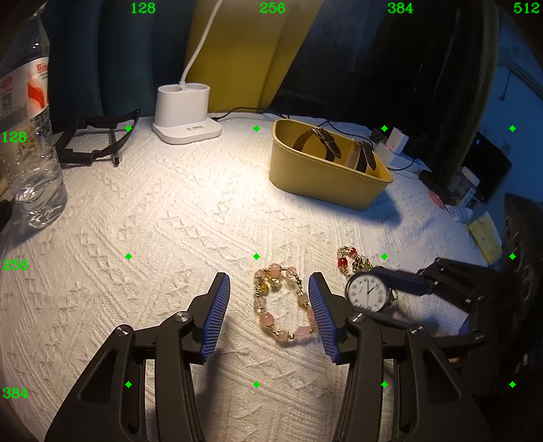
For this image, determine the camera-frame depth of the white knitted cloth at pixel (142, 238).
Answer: 150 millimeters.
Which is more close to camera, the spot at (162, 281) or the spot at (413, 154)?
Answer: The spot at (162, 281).
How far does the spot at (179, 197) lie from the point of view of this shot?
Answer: 194 millimeters.
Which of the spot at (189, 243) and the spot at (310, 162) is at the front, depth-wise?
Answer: The spot at (189, 243).
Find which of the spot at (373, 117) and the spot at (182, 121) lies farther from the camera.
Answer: The spot at (373, 117).
